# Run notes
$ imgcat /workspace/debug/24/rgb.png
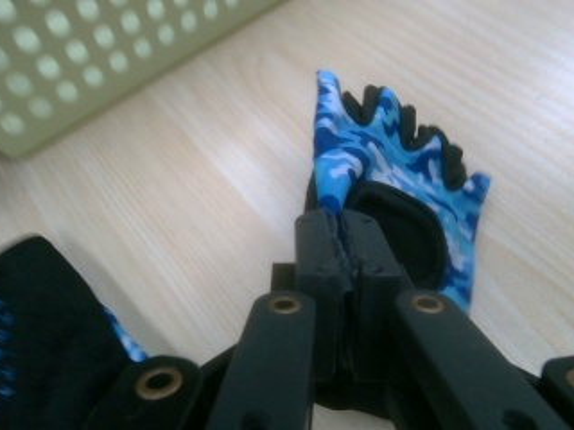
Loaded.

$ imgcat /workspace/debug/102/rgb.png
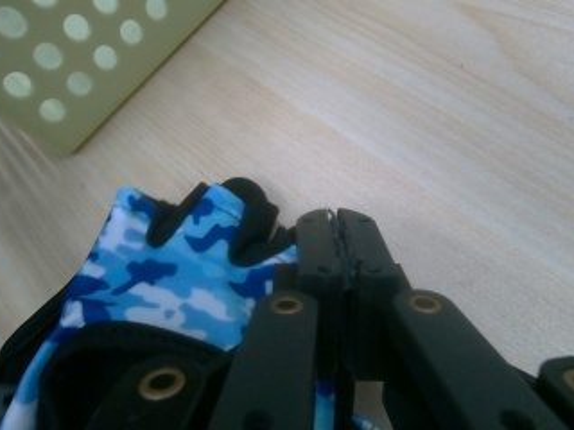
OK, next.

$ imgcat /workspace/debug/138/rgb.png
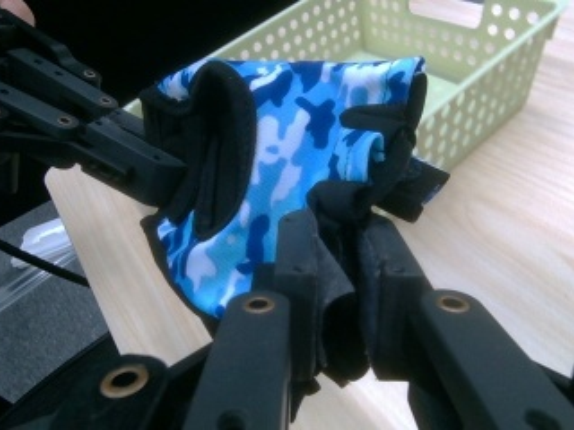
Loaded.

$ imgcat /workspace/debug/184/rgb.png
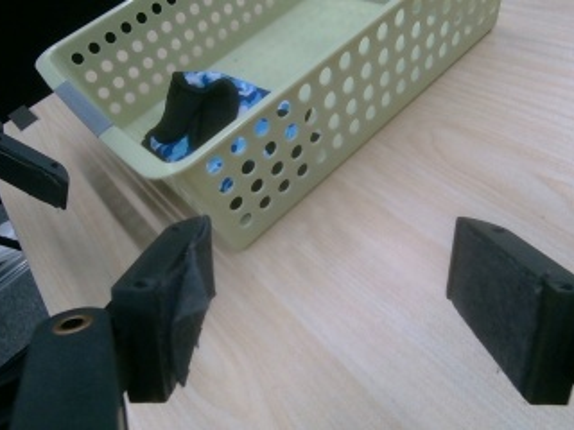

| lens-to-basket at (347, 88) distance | 8.7 inches |
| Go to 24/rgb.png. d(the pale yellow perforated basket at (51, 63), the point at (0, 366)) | 5.2 inches |
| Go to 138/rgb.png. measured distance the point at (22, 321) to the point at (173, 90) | 53.2 inches |
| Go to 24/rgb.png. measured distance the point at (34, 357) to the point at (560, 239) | 8.6 inches |
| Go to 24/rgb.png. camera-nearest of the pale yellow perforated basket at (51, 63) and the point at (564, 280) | the point at (564, 280) |
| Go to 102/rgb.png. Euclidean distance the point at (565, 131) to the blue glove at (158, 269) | 5.0 inches |
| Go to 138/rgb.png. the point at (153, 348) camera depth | 10.8 inches |
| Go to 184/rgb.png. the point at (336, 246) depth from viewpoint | 8.7 inches |
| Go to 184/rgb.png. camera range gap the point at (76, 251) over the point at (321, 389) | 3.9 inches |
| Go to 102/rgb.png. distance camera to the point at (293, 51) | 6.4 inches |
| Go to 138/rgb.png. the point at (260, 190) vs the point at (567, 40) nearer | the point at (260, 190) |
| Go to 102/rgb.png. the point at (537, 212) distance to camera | 4.4 inches |
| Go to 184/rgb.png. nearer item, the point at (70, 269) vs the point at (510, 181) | the point at (510, 181) |
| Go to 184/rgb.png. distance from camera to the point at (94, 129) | 8.1 inches |
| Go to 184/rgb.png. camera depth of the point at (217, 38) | 14.3 inches |
